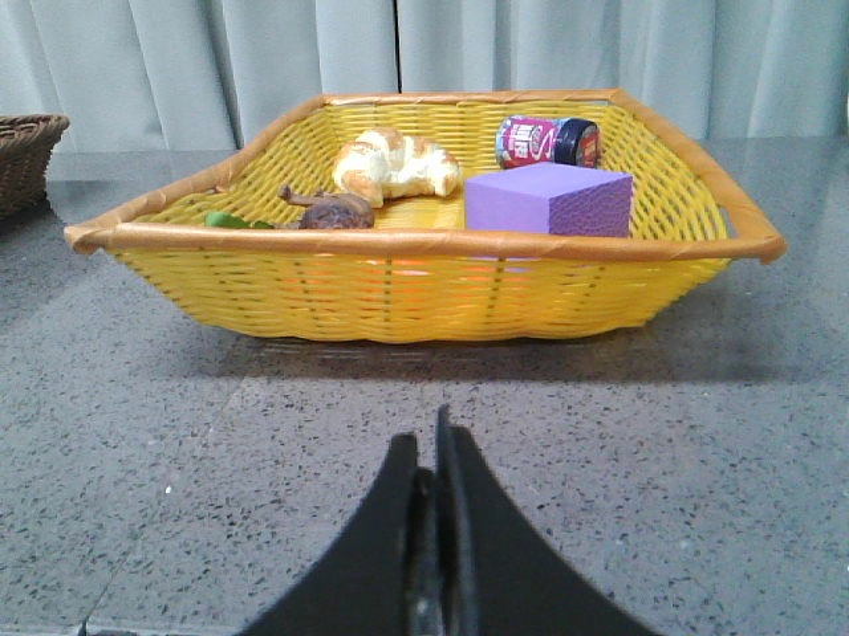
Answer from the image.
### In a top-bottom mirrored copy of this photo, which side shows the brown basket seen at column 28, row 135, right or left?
Left.

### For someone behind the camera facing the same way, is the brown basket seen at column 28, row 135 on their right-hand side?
No.

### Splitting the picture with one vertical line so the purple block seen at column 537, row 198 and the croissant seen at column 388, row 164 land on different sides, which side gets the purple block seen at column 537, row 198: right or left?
Right.

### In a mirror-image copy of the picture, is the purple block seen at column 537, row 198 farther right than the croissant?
No.

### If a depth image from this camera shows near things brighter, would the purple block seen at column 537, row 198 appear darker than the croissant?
No.

